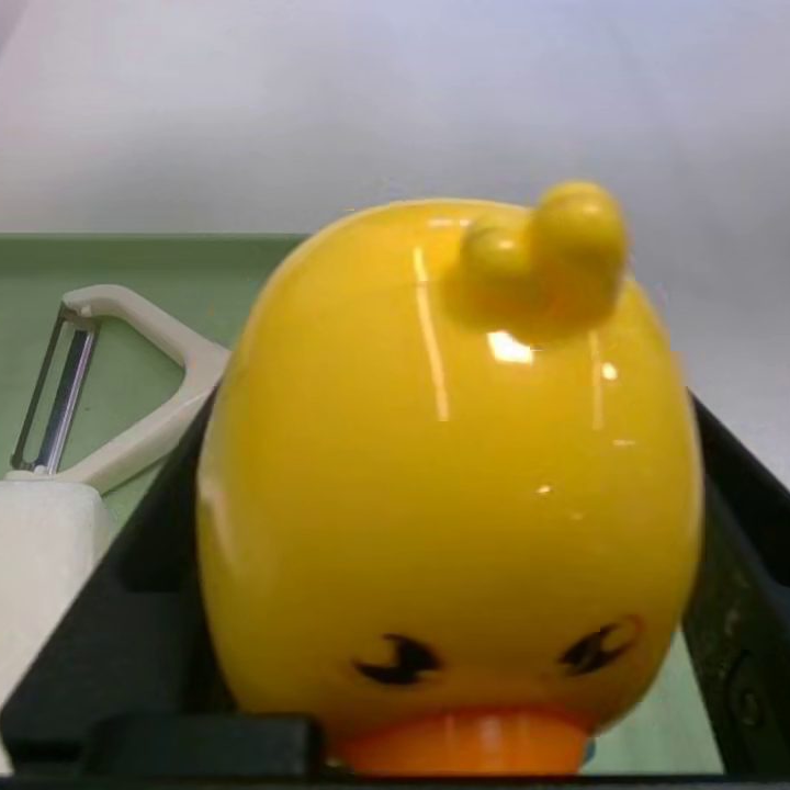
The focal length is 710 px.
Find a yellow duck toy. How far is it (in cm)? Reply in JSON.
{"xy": [450, 467], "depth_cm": 6.4}
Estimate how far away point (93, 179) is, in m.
0.249
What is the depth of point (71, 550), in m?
0.138
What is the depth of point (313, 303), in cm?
7.2
